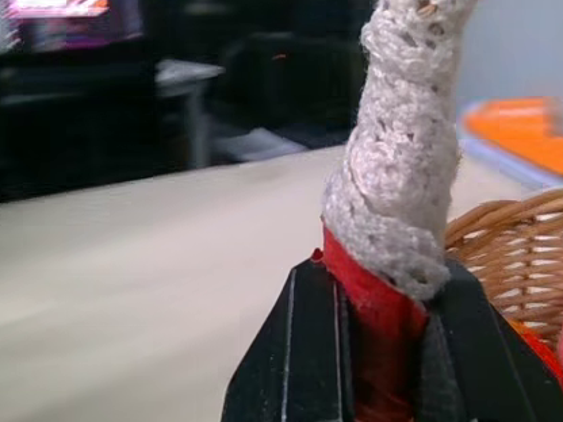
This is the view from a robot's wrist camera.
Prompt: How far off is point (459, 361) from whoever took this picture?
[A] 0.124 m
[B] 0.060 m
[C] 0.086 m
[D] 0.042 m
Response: B

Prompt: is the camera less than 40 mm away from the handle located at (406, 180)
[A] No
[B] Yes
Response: A

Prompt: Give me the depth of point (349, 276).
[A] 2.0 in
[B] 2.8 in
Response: B

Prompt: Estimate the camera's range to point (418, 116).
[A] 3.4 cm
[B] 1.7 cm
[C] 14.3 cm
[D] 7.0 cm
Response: D

